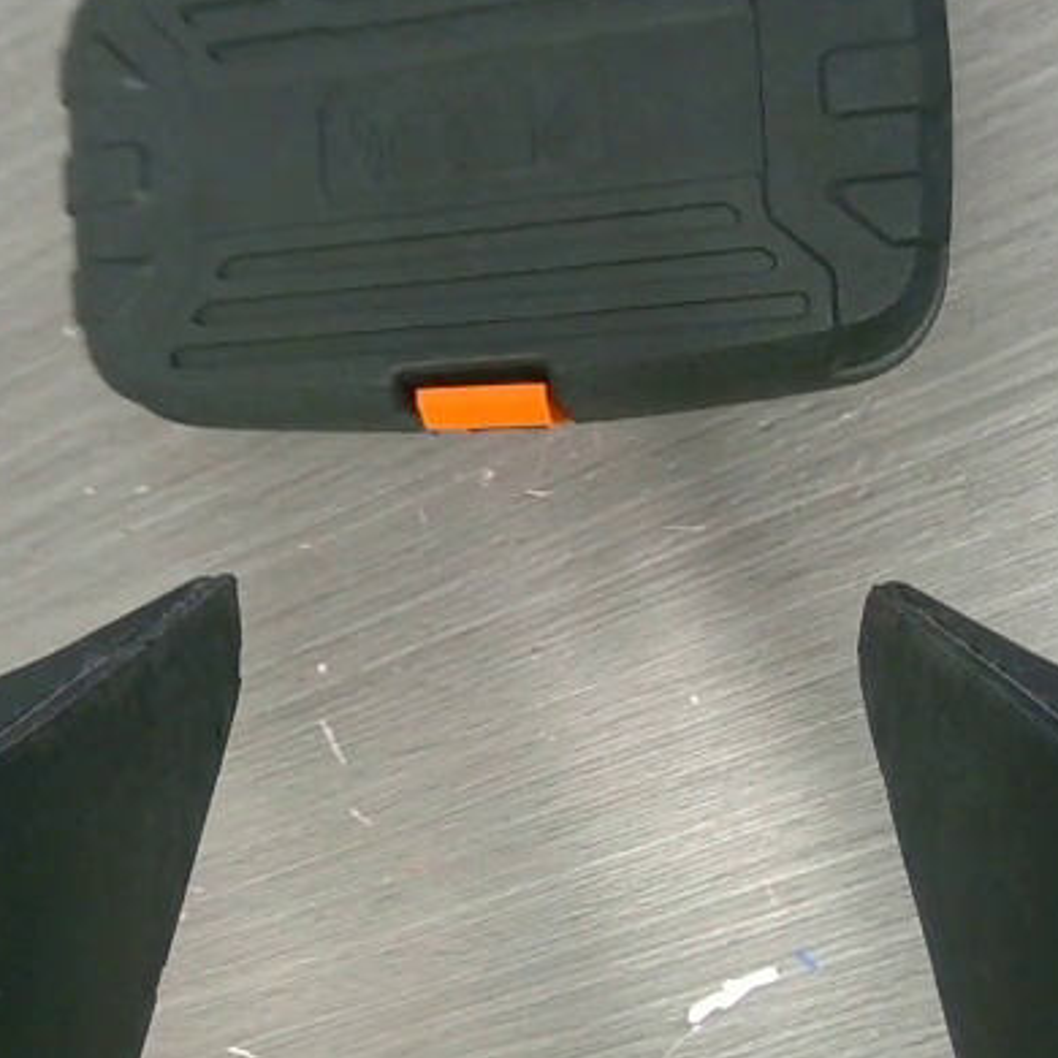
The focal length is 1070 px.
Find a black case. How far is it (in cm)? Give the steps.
Pixel: (595, 136)
Endpoints: (77, 222), (947, 95)
Size in the image = √((947 - 77)² + (222 - 95)²) = 879 px
Real size ≈ 24.1 cm
Distance = focal length × real size / size in the image = 1070 × 24.1 / 879 = 29.3 cm
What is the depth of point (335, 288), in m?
0.289
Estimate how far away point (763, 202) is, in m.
0.266
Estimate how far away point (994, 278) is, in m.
0.315
